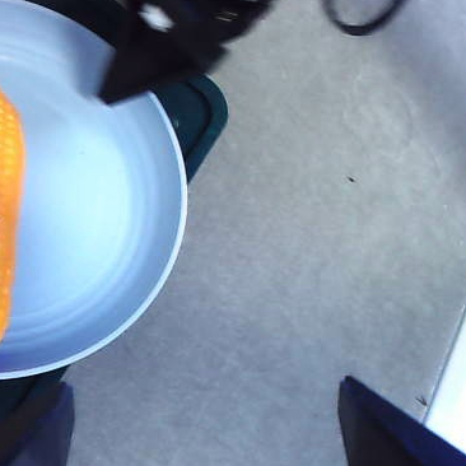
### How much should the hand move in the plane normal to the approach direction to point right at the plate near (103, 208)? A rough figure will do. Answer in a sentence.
It's 6 cm left and 2 cm down in the gripper's frame.

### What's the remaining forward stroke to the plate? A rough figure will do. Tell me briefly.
Something like 23 cm.

